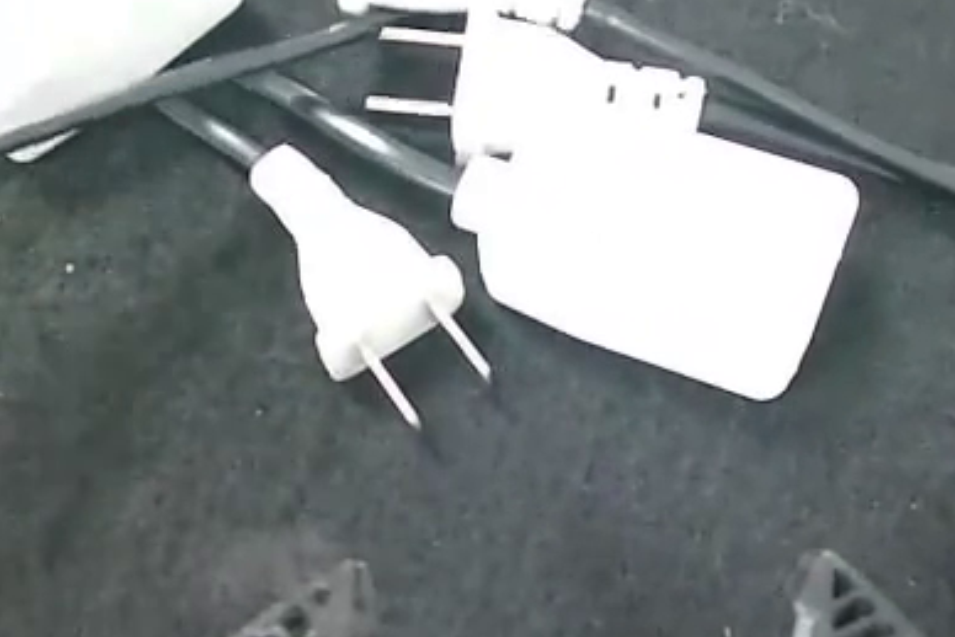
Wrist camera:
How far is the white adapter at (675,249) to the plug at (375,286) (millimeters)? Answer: 45mm
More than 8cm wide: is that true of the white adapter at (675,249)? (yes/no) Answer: No
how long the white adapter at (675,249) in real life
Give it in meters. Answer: 0.057m
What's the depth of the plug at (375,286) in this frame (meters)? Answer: 0.170m
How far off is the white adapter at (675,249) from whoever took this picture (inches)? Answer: 6.3in
